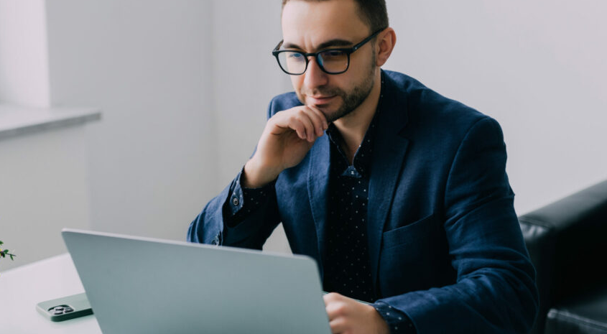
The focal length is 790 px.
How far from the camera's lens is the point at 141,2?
3.05 m

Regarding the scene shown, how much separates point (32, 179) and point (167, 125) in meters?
0.75

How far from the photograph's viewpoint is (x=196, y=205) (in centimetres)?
345

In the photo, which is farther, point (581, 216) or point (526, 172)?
point (526, 172)

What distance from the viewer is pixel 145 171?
3191 mm

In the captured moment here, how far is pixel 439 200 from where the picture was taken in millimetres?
1473

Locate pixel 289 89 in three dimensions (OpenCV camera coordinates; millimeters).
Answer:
(-60, -322, 3296)

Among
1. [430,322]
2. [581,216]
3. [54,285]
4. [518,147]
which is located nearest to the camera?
[430,322]

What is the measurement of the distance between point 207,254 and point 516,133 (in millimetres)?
2171

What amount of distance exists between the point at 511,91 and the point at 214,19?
4.18 ft

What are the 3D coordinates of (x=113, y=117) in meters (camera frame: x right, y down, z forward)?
(-0.73, -0.19, 3.02)

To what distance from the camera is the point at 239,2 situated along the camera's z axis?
3.29 m

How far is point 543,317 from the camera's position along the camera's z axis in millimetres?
2348

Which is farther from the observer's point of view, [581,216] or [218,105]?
[218,105]

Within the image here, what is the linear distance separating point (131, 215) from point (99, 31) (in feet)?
2.45

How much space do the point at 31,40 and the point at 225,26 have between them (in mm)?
881

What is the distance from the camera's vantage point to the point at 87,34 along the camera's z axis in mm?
2852

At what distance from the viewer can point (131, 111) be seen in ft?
10.1

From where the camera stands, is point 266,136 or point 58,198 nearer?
point 266,136

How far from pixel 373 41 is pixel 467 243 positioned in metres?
0.43

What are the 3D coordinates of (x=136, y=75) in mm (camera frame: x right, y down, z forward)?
(-649, -358, 3077)

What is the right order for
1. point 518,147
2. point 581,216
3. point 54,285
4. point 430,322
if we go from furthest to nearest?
1. point 518,147
2. point 581,216
3. point 54,285
4. point 430,322

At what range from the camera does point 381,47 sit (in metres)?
1.58
